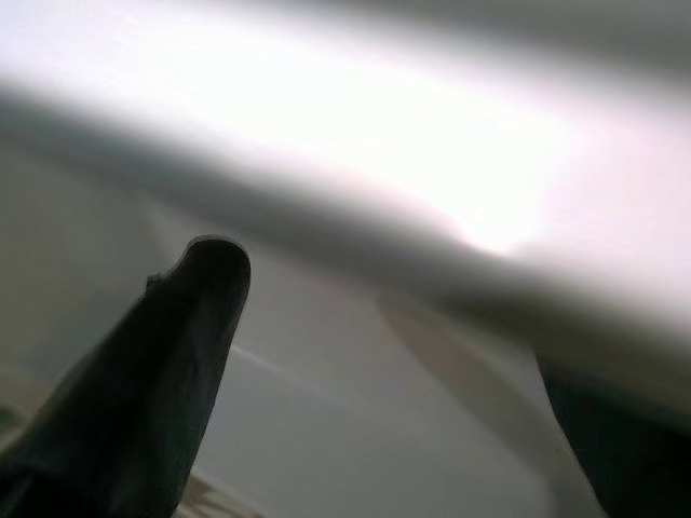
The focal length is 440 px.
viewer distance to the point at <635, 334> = 4.5 in.
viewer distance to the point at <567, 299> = 4.9 in.
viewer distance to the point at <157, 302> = 2.8 in.
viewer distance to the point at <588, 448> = 3.1 in.
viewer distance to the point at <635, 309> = 4.8 in.
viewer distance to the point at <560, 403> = 3.3 in.
